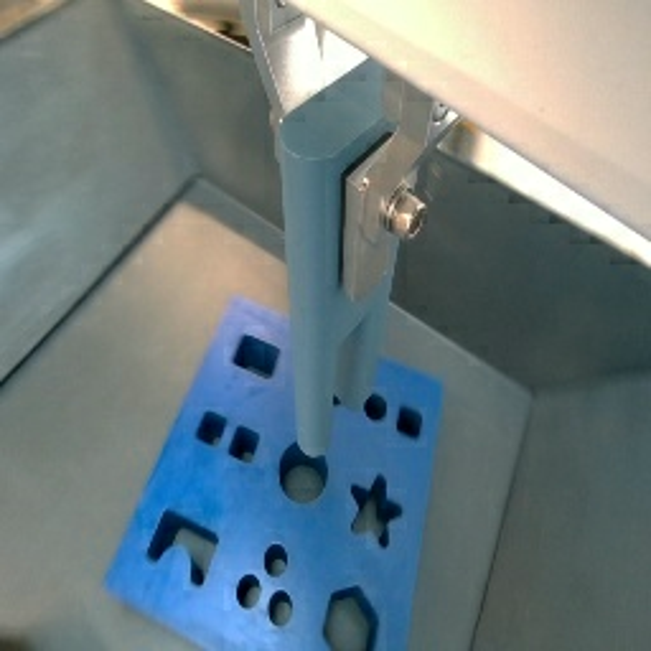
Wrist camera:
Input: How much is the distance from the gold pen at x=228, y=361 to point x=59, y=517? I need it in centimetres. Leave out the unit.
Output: not in this picture
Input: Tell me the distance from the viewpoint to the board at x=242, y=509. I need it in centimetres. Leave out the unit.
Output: 33
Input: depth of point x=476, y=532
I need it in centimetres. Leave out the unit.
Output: 38
